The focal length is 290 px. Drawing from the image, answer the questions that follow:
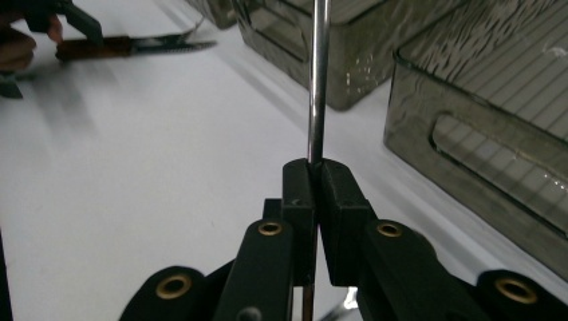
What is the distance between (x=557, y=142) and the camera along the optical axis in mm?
108

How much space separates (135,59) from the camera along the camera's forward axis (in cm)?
33.1

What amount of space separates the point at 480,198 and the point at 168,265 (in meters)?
0.193

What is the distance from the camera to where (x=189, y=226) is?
20.2cm

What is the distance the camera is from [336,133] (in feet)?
0.734

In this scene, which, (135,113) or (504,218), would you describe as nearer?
(504,218)

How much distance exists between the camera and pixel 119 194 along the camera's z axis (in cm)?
22.9

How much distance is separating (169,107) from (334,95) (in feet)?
0.512

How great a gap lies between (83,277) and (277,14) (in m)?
0.228

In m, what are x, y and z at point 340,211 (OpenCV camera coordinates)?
(0.014, 0.013, 0.073)

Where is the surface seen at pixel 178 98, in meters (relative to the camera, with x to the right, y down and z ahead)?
(-0.101, -0.060, 0.280)

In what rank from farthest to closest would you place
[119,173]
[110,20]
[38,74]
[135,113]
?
[110,20] → [38,74] → [135,113] → [119,173]

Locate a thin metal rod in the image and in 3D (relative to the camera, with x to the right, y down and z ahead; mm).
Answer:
[318,79], at (11, -25, 90)

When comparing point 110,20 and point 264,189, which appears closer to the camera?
point 264,189

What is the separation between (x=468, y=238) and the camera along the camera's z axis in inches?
6.56

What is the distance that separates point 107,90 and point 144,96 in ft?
0.171

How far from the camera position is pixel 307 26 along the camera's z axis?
19.0 cm

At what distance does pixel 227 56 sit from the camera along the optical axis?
303 millimetres
